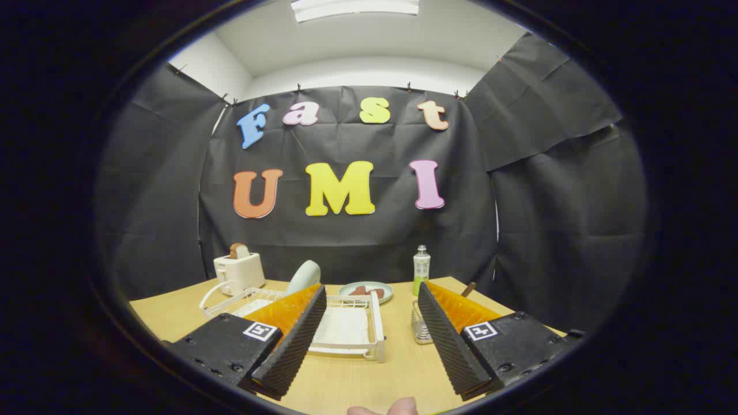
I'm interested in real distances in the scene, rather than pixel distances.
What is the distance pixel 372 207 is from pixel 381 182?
15.9 cm

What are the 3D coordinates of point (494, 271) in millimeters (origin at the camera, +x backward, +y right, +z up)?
(-900, 730, -414)

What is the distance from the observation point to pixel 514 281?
717 millimetres

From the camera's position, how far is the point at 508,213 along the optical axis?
0.829m

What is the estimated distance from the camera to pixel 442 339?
0.244ft

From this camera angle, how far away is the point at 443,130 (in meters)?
1.032

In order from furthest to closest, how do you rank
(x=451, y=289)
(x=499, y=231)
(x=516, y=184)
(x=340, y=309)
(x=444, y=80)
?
1. (x=444, y=80)
2. (x=499, y=231)
3. (x=516, y=184)
4. (x=451, y=289)
5. (x=340, y=309)

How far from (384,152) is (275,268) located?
0.930 metres

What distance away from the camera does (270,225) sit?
85.0cm

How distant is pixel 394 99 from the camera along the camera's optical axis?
1.046 m

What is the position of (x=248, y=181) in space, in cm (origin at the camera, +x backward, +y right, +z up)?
(-84.2, -69.2, 19.4)

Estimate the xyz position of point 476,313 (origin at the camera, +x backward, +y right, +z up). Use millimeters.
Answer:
(-81, 61, -70)

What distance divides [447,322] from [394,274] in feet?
2.878

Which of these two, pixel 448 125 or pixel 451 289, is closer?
pixel 451 289

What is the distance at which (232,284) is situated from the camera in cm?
45.6

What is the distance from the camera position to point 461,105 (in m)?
1.044

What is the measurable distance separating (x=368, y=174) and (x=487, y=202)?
70.7cm

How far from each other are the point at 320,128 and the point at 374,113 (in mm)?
353

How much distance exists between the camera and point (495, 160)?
0.888 m

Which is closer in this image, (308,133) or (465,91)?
(308,133)

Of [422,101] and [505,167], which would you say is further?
[422,101]

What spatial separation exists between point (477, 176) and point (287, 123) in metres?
1.199

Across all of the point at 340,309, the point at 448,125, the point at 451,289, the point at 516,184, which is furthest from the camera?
the point at 448,125
